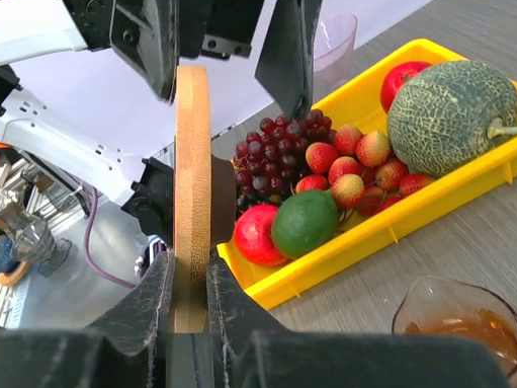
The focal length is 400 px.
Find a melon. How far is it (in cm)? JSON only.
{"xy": [455, 110], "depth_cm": 37.0}
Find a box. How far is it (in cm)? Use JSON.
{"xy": [354, 103], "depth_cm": 57.1}
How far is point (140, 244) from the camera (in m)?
0.729
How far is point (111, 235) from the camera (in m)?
0.804
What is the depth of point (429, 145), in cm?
39.2
